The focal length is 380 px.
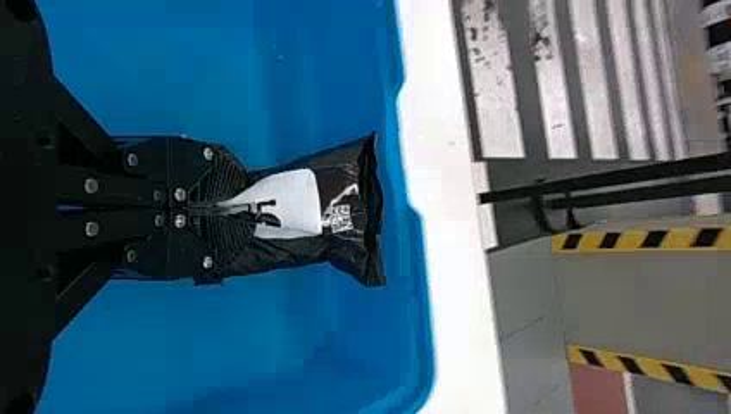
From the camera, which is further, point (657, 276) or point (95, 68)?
point (657, 276)

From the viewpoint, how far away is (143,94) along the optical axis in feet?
0.680

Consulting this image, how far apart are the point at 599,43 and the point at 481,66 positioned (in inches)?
77.77

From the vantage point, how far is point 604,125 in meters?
2.999

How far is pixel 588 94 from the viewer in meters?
2.845

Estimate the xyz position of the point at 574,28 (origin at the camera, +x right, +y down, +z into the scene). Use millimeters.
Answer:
(1555, -1349, 2823)

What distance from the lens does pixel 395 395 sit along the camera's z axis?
213 millimetres

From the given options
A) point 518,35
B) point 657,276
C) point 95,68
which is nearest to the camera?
point 95,68

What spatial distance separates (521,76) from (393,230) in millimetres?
2237

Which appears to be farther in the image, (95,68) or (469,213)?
(469,213)

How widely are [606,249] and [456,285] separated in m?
1.941

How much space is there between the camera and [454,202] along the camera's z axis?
38.4cm

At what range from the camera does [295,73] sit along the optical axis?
0.893ft

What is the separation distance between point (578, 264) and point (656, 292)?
1.185 feet

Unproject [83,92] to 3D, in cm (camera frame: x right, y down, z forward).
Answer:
(-14.8, -5.8, 19.1)

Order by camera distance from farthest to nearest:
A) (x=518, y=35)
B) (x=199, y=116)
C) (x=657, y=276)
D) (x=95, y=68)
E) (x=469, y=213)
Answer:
(x=518, y=35)
(x=657, y=276)
(x=469, y=213)
(x=199, y=116)
(x=95, y=68)

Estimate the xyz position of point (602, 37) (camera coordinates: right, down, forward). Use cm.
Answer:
(202.5, -147.3, 323.8)

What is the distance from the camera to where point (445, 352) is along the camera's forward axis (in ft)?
1.142

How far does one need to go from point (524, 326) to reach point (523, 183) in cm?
74.4

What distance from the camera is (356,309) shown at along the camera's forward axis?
253 mm

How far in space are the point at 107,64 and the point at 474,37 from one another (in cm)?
195.9

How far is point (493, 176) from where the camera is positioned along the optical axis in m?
1.835
